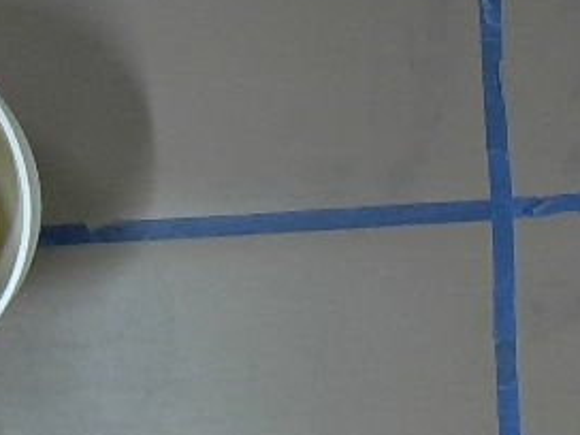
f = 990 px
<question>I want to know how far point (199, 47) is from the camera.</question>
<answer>about 459 mm</answer>
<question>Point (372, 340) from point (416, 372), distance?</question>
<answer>about 26 mm</answer>
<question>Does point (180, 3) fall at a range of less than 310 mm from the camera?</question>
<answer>no</answer>
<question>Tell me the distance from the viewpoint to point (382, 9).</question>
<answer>about 450 mm</answer>
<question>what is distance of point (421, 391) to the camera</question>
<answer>about 461 mm</answer>
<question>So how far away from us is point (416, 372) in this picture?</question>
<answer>about 461 mm</answer>
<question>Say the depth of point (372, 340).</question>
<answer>about 461 mm</answer>
